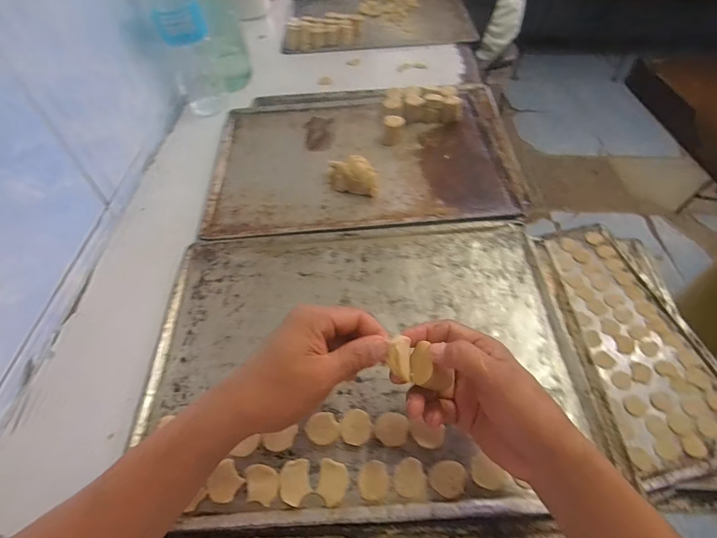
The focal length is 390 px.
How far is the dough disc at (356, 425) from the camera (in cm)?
37.9
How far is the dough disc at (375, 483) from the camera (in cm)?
35.1
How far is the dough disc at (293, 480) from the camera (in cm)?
34.9
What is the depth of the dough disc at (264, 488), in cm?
34.8
